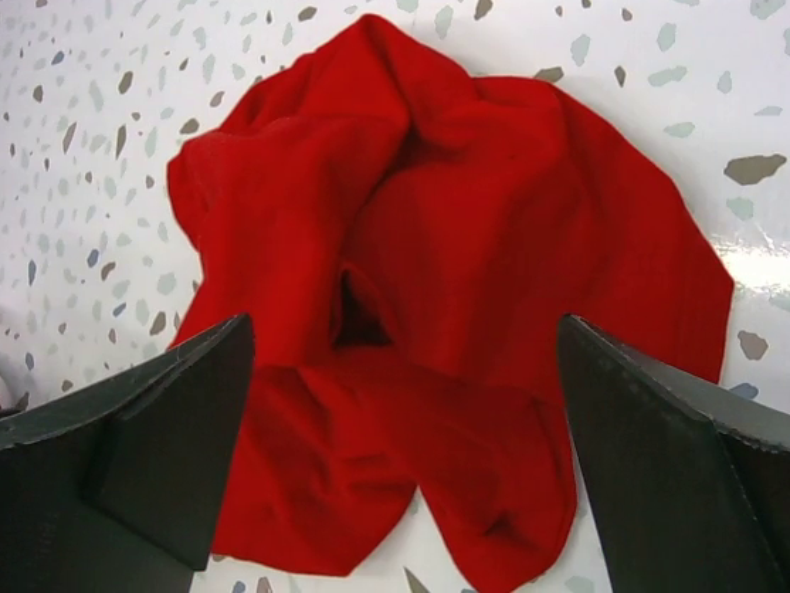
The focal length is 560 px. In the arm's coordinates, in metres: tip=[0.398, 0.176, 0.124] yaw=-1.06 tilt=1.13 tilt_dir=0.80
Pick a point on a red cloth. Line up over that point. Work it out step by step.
Red cloth: pixel (404, 216)
Spot straight below the gripper: (498, 336)
Offset right in the image ≈ -0.027 m
Offset up in the image ≈ 0.044 m
Image right, in the arm's axes = (cos(yaw), sin(yaw)) = (cos(-1.06), sin(-1.06)) = (0.489, -0.872)
Image up, in the arm's axes = (-sin(yaw), cos(yaw)) = (0.872, 0.489)
Move = offset right · image right + offset up · image up = -0.027 · (0.489, -0.872) + 0.044 · (0.872, 0.489) = (0.025, 0.045) m
New position = tip + move = (0.398, 0.176) + (0.025, 0.045) = (0.423, 0.221) m
Distance to move = √(0.025² + 0.045²) = 0.051 m
Lined up before moving (within 0.02 m)? 0.051 ≥ 0.02, so no
